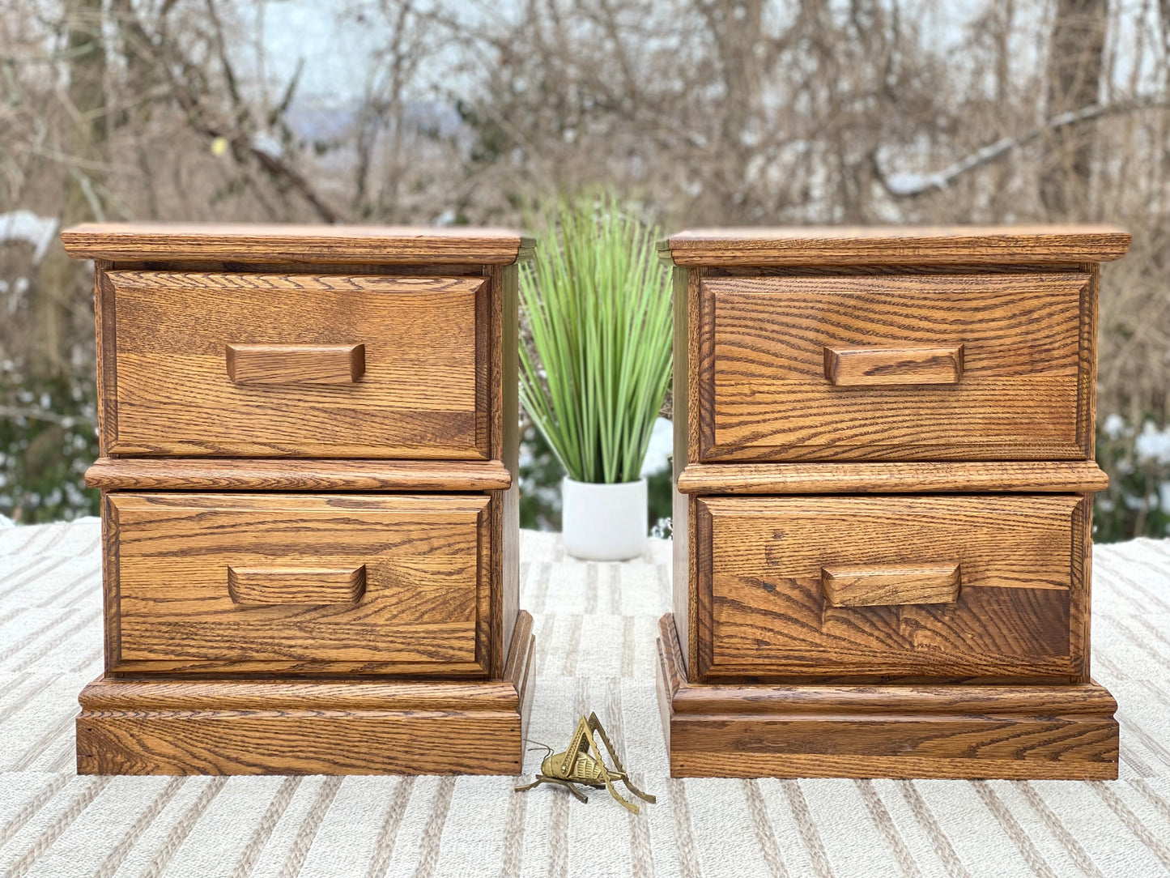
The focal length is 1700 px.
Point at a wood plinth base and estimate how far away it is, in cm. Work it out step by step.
Pixel: (882, 730)
Edges: (665, 719), (1114, 740)
Size in pixels = √((1114 - 665)² + (740 - 719)²) = 449 px
Real size ≈ 50.6 cm
Depth = focal length × real size / size in pixels = 1700 × 50.6 / 449 = 191.6 cm
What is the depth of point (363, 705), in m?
1.920
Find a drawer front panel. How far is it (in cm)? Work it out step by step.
Pixel: (891, 586)
Edges: (699, 586), (1081, 586)
Size in pixels = 1081 - 699 = 382 px
Real size ≈ 42.7 cm
Depth = focal length × real size / size in pixels = 1700 × 42.7 / 382 = 190.0 cm
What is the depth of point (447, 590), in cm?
191.0
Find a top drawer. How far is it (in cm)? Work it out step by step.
Pixel: (898, 367)
Edges: (701, 370), (1091, 363)
Size in pixels = √((1091 - 701)² + (370 - 363)²) = 390 px
Real size ≈ 42.9 cm
Depth = focal length × real size / size in pixels = 1700 × 42.9 / 390 = 187.0 cm
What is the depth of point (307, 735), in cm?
192.3
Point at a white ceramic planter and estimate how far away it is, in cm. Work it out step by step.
Pixel: (604, 519)
Edges: (560, 508), (644, 530)
Size in pixels = √((644 - 560)² + (530 - 508)²) = 87 px
Real size ≈ 14.9 cm
Depth = focal length × real size / size in pixels = 1700 × 14.9 / 87 = 291.1 cm
